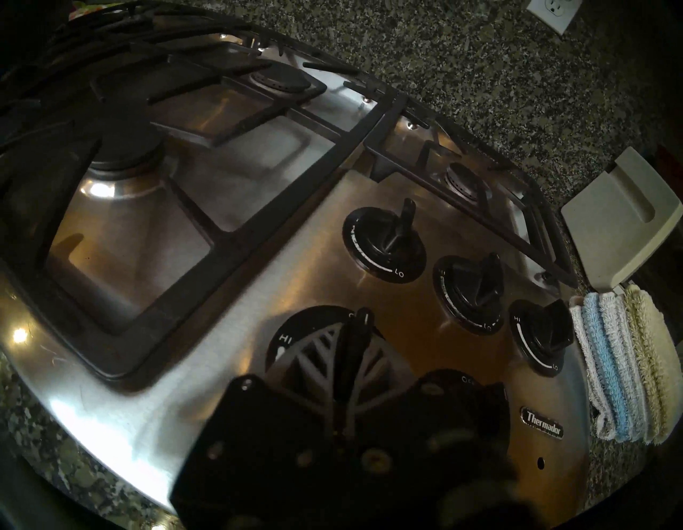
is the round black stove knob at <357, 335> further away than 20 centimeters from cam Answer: nope
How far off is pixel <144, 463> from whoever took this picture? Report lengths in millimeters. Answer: 78
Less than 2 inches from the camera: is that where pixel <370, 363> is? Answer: nope
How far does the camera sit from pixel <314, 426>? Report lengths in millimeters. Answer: 62
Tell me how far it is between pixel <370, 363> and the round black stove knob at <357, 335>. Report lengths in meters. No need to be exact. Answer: 0.02
